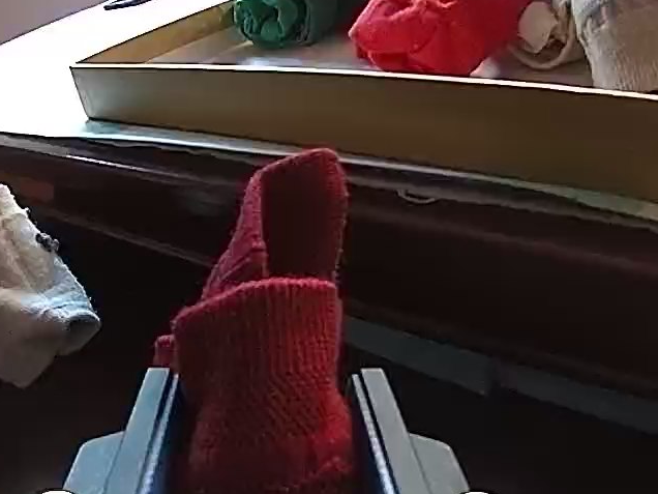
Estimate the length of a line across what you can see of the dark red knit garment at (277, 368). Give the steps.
True size ≈ 2.6 cm
Edges: (176, 372), (338, 367)
Apparent size = sqrt((338 - 176)^2 + (372 - 367)^2) = 162 px
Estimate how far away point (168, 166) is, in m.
0.281
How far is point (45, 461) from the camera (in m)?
0.324
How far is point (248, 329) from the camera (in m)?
0.093
